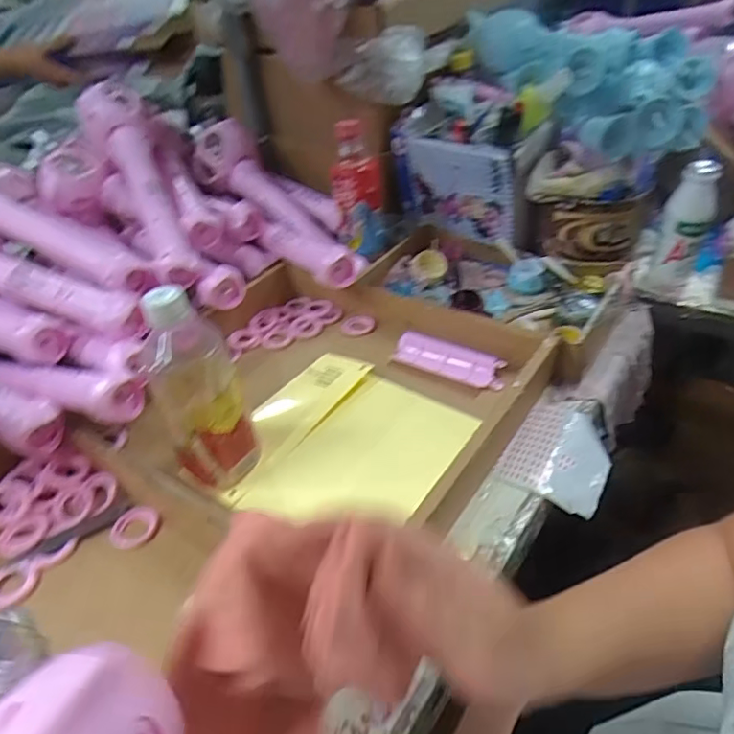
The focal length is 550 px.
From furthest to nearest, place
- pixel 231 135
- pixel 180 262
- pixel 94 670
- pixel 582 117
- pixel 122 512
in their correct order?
pixel 231 135
pixel 582 117
pixel 180 262
pixel 122 512
pixel 94 670

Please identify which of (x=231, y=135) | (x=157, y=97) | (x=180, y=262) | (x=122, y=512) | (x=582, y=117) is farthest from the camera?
(x=157, y=97)

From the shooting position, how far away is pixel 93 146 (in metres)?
0.743

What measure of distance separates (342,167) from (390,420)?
0.333 metres

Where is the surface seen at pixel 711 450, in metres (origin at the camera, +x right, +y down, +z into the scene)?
(0.535, 0.130, 0.862)

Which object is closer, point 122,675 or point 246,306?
point 122,675

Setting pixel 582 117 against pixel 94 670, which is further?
pixel 582 117

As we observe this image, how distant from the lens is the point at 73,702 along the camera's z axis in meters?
0.186

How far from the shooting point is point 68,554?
0.459 meters

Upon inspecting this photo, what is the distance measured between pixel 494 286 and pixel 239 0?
48.1cm

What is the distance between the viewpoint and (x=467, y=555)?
43.7 centimetres

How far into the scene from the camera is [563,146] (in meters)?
0.675

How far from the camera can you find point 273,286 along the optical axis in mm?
744

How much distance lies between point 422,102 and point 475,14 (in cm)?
15.6

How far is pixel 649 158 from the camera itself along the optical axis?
0.654m

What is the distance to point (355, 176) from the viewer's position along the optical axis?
683 millimetres

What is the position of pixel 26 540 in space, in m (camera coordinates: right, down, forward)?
(-0.289, 0.147, 0.470)

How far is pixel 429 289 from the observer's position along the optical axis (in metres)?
0.733

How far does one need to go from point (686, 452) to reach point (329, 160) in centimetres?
71.6

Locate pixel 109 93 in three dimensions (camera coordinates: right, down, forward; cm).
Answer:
(-33.3, -35.4, 71.7)

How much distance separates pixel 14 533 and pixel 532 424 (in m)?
0.474

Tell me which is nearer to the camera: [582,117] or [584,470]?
[584,470]

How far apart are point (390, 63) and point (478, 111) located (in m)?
0.127
